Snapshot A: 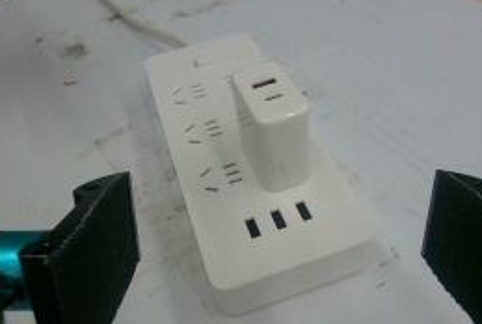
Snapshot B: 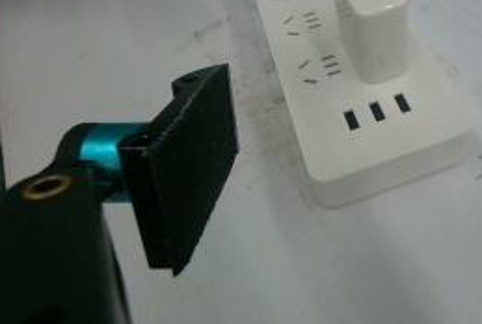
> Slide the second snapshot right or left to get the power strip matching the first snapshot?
left
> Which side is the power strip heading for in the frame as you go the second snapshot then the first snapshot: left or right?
left
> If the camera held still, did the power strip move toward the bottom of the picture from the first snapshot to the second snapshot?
no
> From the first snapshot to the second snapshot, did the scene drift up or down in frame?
up
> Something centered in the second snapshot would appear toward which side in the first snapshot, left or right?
left
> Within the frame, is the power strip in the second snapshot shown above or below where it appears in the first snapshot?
above
